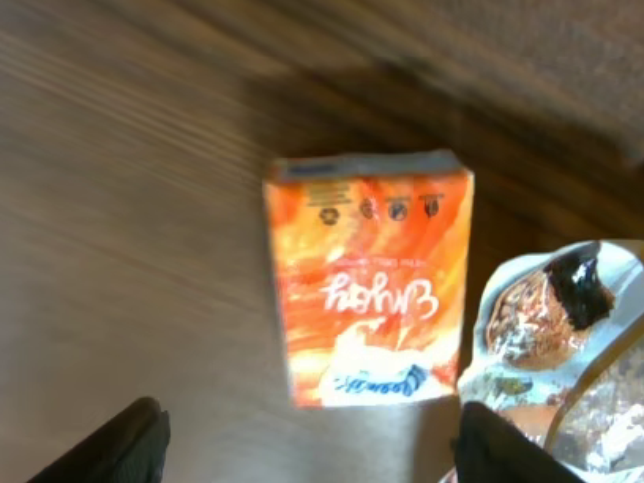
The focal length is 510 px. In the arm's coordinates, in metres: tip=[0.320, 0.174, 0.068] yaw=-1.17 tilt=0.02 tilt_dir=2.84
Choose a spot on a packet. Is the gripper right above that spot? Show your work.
Packet: pixel (366, 210)
Where the gripper would land: (310, 292)
Error right in the image: about 0.013 m
Error up in the image: about 0.024 m
Image right, in the arm's axes = (cos(yaw), sin(yaw)) = (cos(-1.17), sin(-1.17)) = (0.390, -0.921)
Image up, in the arm's axes = (-sin(yaw), cos(yaw)) = (0.921, 0.390)
Move = error right * image right + error up * image up = 0.013 * (0.390, -0.921) + 0.024 * (0.921, 0.390) = (0.027, -0.003) m
New position = tip + move = (0.320, 0.174) + (0.027, -0.003) = (0.347, 0.171) m
Length of the move = sqrt(0.027^2 + (-0.003)^2) = 0.027 m
Lined up (within 0.02 m)? 0.027 >= 0.02, so no
